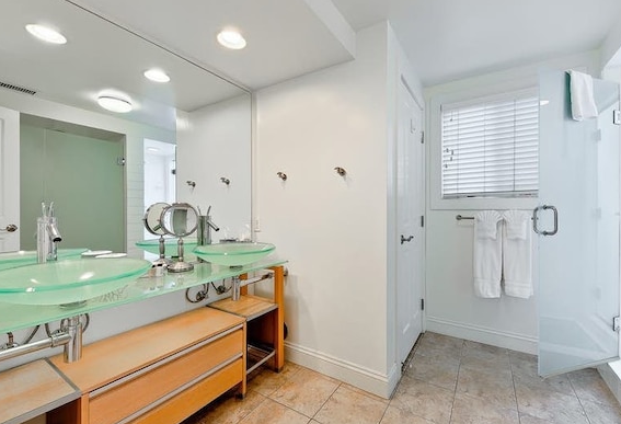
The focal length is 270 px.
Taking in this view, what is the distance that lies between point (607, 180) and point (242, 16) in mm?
2429

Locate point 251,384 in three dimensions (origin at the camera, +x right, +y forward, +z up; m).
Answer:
(-0.38, 1.75, -1.12)

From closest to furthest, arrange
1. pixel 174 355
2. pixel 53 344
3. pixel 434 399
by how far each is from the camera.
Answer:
1. pixel 53 344
2. pixel 174 355
3. pixel 434 399

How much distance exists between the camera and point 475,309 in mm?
2284

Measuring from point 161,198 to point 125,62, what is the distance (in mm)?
791

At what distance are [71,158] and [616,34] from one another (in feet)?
10.4

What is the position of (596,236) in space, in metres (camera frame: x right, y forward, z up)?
(1.89, 1.71, -0.16)

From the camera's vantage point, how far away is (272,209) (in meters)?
2.12

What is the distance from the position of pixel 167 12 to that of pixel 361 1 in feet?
3.30

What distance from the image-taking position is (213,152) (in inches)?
82.8

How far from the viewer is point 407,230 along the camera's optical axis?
2.04 metres

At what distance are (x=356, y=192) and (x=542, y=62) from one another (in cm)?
182

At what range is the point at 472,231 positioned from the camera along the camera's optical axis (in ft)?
7.53

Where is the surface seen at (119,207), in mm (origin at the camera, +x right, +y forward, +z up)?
(-1053, 1555, 21)

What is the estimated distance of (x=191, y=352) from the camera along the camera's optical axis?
1.35 m

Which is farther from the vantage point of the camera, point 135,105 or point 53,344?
point 135,105

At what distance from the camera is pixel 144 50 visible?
1607 millimetres

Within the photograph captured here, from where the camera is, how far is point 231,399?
161 centimetres

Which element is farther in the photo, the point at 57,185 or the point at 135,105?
the point at 135,105

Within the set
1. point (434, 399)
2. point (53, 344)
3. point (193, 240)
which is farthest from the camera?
point (193, 240)

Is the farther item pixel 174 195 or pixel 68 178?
pixel 174 195

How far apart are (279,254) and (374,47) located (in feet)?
5.02

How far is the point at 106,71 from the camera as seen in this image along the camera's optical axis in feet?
5.22
